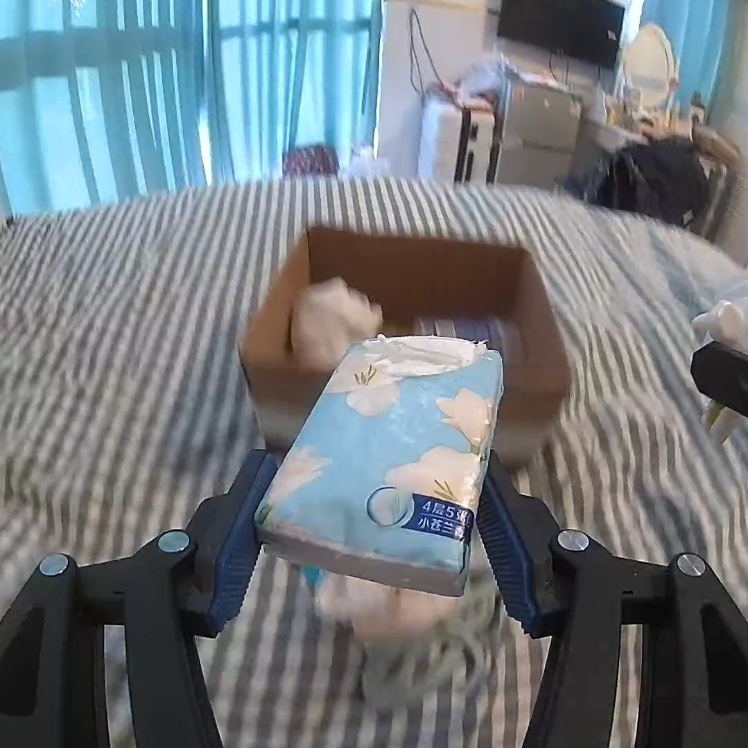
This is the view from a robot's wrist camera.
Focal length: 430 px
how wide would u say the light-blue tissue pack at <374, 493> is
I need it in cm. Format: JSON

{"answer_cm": 4.7}

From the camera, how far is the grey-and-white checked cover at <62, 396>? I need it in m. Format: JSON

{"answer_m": 0.323}

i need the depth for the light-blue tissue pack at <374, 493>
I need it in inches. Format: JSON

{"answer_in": 3.5}

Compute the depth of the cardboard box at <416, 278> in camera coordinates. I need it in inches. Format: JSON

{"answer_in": 16.3}

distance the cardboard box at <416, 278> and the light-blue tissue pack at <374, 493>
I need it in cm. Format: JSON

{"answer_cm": 34.3}

